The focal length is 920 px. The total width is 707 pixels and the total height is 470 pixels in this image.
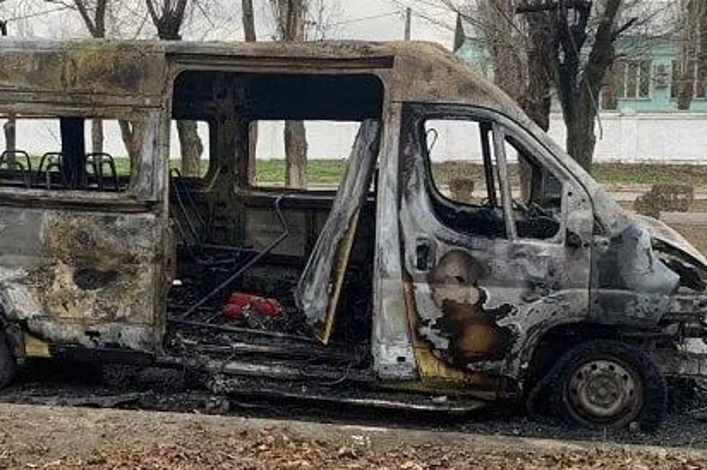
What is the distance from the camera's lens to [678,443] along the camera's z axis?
6175 mm

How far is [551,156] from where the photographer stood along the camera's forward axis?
632cm

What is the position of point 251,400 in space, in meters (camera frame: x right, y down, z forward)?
(-0.75, 1.20, 6.76)

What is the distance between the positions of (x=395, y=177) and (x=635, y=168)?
2868 centimetres

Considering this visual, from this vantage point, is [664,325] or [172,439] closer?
[172,439]

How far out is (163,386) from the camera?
7.05 m

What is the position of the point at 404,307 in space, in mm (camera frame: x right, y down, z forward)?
(324, 476, 6215)

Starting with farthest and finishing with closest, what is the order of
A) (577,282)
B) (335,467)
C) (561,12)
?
(561,12) → (577,282) → (335,467)

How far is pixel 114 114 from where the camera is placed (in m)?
6.30

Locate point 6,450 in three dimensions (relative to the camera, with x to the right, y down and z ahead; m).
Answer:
(-1.82, 1.13, 4.76)

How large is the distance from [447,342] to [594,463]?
1.49 meters

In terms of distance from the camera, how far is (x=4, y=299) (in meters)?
6.39

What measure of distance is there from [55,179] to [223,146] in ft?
6.04

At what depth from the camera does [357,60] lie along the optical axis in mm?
6222

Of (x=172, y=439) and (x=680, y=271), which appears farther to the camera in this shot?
(x=680, y=271)

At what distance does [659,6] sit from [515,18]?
10.3 meters

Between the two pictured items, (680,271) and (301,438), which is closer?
(301,438)

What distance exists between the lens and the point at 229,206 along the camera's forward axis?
821cm

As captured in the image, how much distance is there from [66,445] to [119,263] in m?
1.70

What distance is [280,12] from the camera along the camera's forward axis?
61.5 feet

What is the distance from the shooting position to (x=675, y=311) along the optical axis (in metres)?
6.16

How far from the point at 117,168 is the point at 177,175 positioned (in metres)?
1.51

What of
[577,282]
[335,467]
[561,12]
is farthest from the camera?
[561,12]
